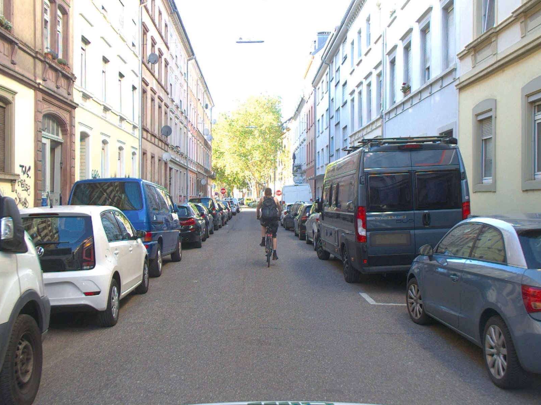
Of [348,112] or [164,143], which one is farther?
[164,143]

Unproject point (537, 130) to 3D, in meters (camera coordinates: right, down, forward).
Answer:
(5.67, -1.46, 11.67)

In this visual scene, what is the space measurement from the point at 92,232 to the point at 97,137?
15391mm

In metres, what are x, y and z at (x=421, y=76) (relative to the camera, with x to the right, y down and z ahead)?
(5.27, -4.21, 19.15)

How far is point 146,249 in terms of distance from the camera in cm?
918

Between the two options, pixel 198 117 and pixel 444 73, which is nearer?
pixel 444 73

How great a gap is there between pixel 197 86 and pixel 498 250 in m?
56.3

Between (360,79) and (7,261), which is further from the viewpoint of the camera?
(360,79)

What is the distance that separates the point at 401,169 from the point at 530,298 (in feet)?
17.1

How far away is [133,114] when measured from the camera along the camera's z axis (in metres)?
28.2

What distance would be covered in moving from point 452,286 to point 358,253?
3.65 metres

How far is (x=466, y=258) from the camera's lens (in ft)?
18.9

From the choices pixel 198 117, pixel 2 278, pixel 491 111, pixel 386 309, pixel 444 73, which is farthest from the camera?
pixel 198 117

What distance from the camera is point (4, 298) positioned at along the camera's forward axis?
3.69 meters

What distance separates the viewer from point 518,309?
452 cm

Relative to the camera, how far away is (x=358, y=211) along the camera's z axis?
373 inches

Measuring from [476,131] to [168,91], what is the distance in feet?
91.0

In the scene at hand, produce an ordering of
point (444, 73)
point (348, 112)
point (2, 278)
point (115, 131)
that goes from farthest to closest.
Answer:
point (348, 112) > point (115, 131) > point (444, 73) > point (2, 278)

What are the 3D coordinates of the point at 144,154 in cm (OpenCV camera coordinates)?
(-708, -257, 3048)

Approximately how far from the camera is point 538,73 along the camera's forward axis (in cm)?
1134

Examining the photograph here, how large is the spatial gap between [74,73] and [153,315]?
43.2 ft

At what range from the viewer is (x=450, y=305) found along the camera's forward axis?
19.8ft

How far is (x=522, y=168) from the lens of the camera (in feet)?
39.4
